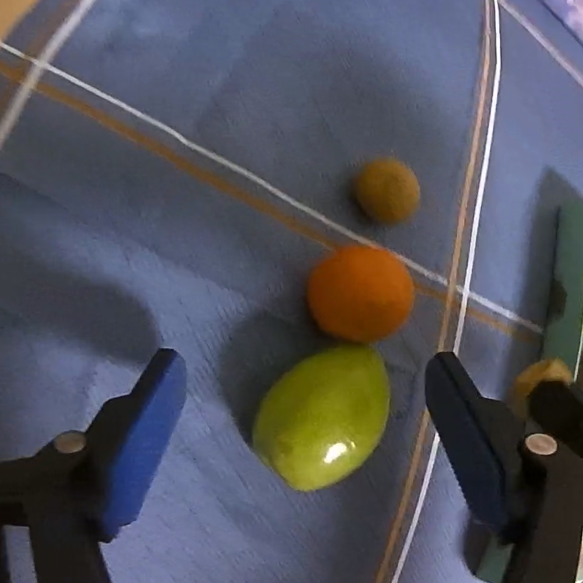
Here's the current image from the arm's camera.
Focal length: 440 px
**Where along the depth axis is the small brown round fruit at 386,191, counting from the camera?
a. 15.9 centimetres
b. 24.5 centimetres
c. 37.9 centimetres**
a. 15.9 centimetres

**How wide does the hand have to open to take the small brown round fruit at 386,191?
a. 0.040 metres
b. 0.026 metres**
b. 0.026 metres

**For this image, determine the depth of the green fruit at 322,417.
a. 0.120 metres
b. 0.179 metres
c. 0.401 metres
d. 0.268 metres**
a. 0.120 metres

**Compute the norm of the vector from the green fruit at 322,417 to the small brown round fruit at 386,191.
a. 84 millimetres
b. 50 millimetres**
a. 84 millimetres

